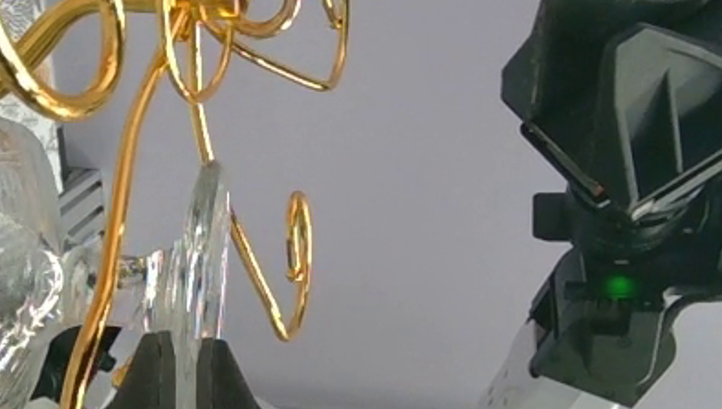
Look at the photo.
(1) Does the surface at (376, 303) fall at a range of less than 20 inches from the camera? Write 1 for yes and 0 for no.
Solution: 0
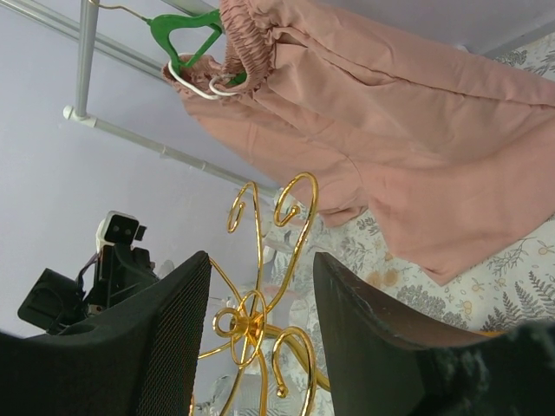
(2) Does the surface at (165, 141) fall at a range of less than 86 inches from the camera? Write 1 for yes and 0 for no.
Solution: 1
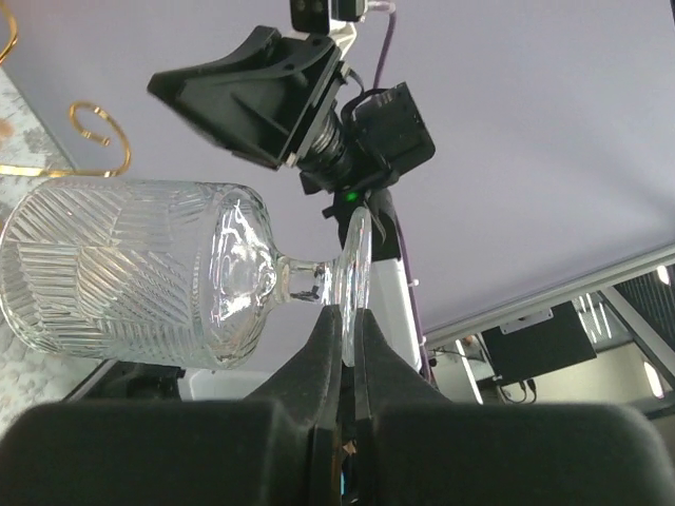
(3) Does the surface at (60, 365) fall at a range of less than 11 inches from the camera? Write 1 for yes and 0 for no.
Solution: 0
